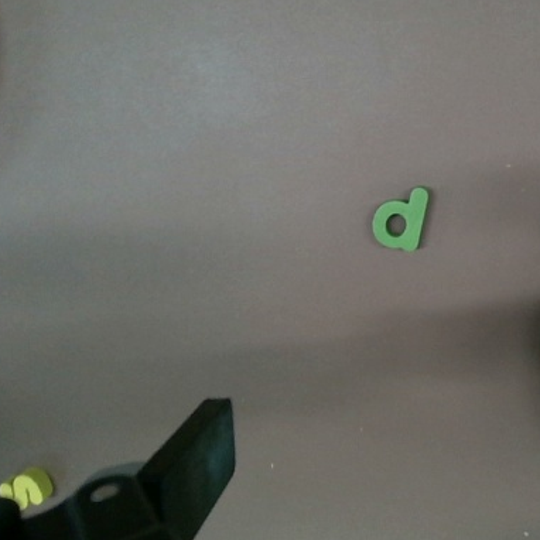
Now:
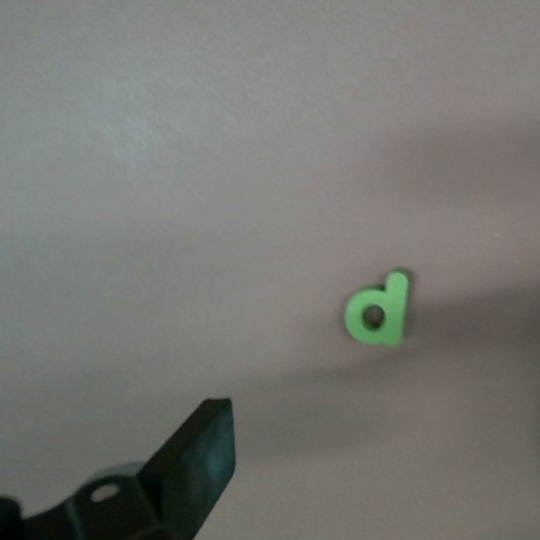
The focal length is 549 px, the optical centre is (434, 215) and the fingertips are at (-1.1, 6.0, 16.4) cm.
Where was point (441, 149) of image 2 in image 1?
[467, 87]
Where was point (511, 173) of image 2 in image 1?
[524, 113]
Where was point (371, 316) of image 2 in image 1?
[394, 223]
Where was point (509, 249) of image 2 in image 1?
[517, 179]
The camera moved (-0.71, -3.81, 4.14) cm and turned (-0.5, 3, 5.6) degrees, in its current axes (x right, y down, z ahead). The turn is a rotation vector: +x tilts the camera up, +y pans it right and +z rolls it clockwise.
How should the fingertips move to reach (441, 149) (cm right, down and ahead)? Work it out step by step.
Match in image 1: (467, 87)
Lens distortion: small
With the camera's turn undone = (467, 87) rotated by (0.5, -3, -5.6) degrees = (425, 81)
Parallax in y = 81 − 149 = -68 px
Pixels from centre = 81 − 215 = -134 px
Depth = (focal length × move down − pixels from centre × move ahead) / parallax = (549 × (-3.81) − (-134) × 4.14) / (-68) = (-2091.69 − (-554.76)) / (-68) = -1536.93 / (-68) = 22.6 cm
Right of the camera = (x − centre x) × depth / focal length = (441 − 434) × 22.6 / 549 = 0.3 cm
Down from the camera = (y − centre y) × depth / focal length = (149 − 215) × 22.6 / 549 = -2.7 cm
Offset = (right, down, depth) − fingertips = (0.3, -2.7, 22.6) − (-1.1, 6.0, 16.4) = (1.4, -8.7, 6.2) cm
Between the fingers? no
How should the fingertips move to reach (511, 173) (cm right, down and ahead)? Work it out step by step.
Match in image 1: (524, 113)
Lens distortion: small
With the camera's turn undone = (524, 113) rotated by (0.5, -3, -5.6) degrees = (484, 102)
Parallax in y = 102 − 173 = -71 px
Pixels from centre = 102 − 215 = -113 px
Depth = (focal length × move down − pixels from centre × move ahead) / parallax = (549 × (-3.81) − (-113) × 4.14) / (-71) = (-2091.69 − (-467.82)) / (-71) = -1623.87 / (-71) = 22.9 cm
Right of the camera = (x − centre x) × depth / focal length = (511 − 434) × 22.9 / 549 = 3.2 cm
Down from the camera = (y − centre y) × depth / focal length = (173 − 215) × 22.9 / 549 = -1.8 cm
Offset = (right, down, depth) − fingertips = (3.2, -1.8, 22.9) − (-1.1, 6.0, 16.4) = (4.3, -7.8, 6.5) cm
Between the fingers? no
